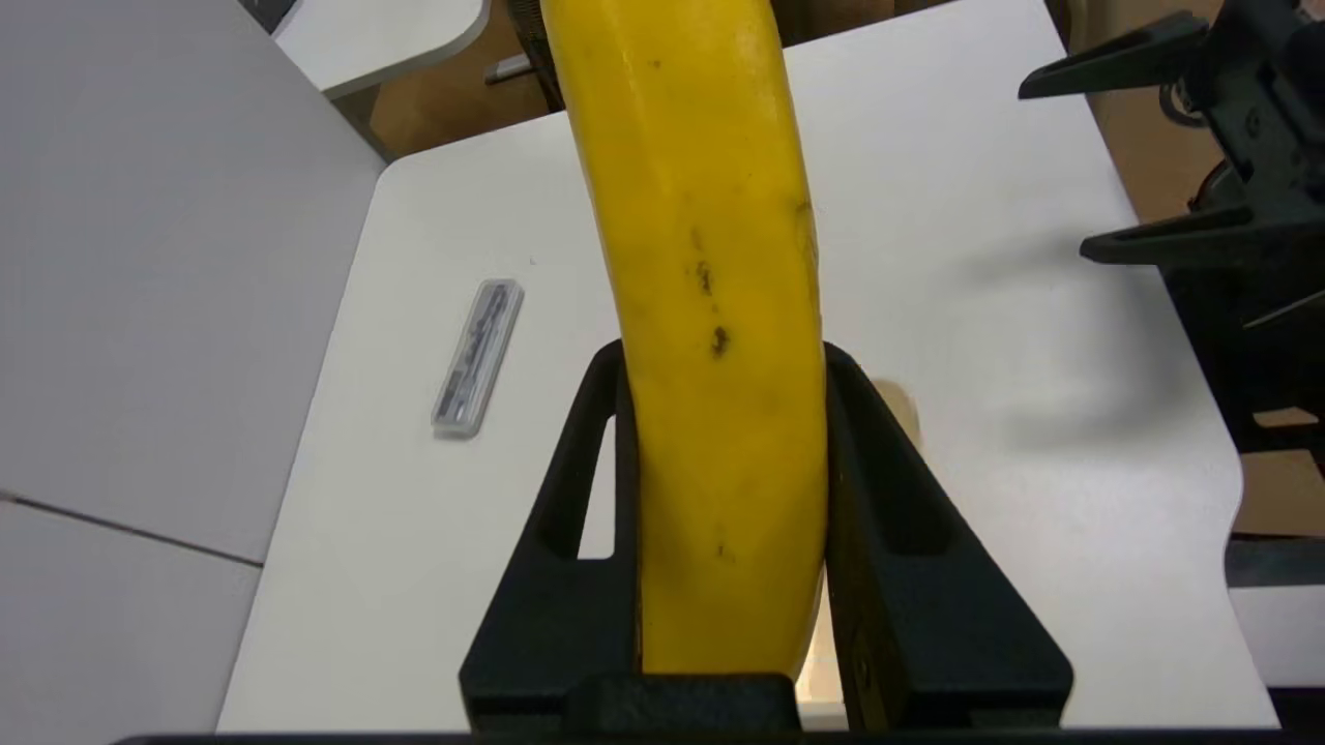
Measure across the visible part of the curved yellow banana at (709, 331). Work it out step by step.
Physical size ≈ 2.8 cm
Opposite edges: (625, 344), (818, 315)
Size in the image = √((818 − 625)² + (344 − 315)²) = 195 px
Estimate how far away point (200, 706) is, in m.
0.434
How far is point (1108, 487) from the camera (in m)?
0.331
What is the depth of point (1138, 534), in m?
0.318
